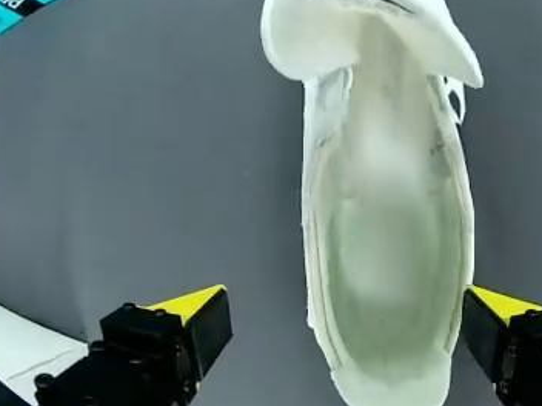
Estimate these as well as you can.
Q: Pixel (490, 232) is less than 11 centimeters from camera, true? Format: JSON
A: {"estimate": false}
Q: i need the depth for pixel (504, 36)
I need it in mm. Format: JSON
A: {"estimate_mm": 187}
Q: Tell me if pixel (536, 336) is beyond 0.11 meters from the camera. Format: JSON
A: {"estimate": false}
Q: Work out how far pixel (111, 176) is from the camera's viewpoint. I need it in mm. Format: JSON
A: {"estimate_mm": 265}
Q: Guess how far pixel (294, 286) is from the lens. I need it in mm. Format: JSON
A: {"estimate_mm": 227}
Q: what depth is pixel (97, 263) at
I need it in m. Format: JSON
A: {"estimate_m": 0.269}
